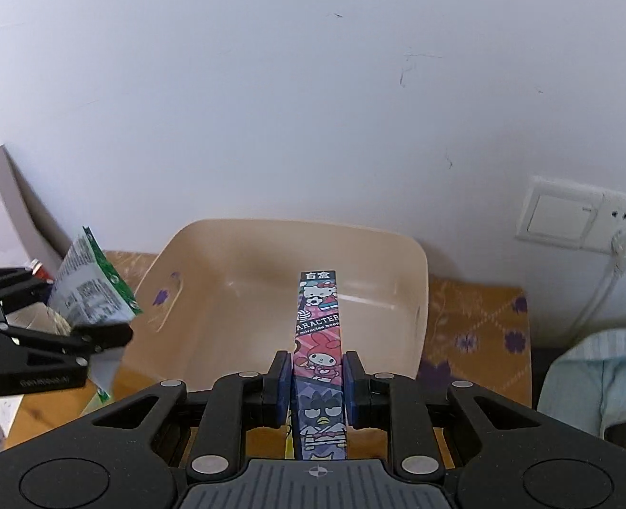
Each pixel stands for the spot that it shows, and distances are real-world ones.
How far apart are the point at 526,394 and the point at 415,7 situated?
38.6 centimetres

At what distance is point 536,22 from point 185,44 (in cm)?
31.9

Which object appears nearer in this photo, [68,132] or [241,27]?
[241,27]

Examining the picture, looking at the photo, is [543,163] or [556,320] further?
[556,320]

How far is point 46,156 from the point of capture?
458 mm

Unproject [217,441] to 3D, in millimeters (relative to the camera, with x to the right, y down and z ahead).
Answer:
(-19, 37, 62)

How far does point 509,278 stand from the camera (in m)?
0.385

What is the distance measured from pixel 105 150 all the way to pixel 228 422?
493 millimetres

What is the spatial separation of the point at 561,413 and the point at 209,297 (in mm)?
478

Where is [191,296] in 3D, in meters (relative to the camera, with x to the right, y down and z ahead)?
(-0.158, 0.053, 0.439)

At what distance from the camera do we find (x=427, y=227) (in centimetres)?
37.1

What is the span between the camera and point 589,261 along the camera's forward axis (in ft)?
1.046

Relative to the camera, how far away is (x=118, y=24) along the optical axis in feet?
0.938

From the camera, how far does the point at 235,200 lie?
43.6 centimetres

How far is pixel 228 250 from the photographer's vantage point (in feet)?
1.449

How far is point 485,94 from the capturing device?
235 millimetres

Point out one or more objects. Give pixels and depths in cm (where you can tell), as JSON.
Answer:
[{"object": "long cartoon-printed box", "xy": [320, 349]}, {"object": "patterned brown cloth", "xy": [473, 326], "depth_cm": 37.9}, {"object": "snack bag", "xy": [91, 287]}, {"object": "beige bin", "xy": [415, 278]}]

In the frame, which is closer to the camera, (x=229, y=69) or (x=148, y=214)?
(x=229, y=69)
